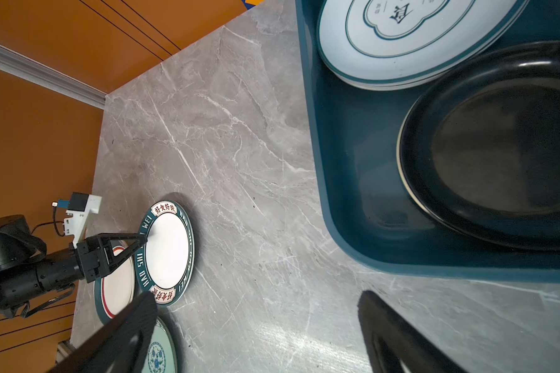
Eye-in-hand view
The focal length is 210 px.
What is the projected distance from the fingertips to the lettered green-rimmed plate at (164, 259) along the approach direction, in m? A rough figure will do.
0.25 metres along the approach axis.
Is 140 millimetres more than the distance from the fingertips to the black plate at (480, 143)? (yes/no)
No.
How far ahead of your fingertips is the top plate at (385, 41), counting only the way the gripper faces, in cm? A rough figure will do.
About 21 centimetres, forward only.
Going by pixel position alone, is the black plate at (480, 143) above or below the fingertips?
The black plate at (480, 143) appears above the fingertips in the frame.
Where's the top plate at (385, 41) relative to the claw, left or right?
Right, judging by the image.
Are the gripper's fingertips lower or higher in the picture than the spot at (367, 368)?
In the picture, the gripper's fingertips appear higher than the spot at (367, 368).
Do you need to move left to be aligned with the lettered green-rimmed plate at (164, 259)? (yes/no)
Yes.
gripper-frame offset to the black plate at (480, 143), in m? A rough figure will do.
Measured from the fingertips in the tool frame, the black plate at (480, 143) lies 0.19 metres right, 0.04 metres up and 0.11 metres forward.
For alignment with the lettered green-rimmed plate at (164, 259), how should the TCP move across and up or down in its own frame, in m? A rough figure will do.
The gripper should go 0.19 metres left and 0.23 metres down.
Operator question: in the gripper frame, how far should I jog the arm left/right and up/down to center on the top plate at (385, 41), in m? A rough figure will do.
The alignment correction needed for the top plate at (385, 41) in the gripper's own frame is 0.14 metres right and 0.12 metres up.
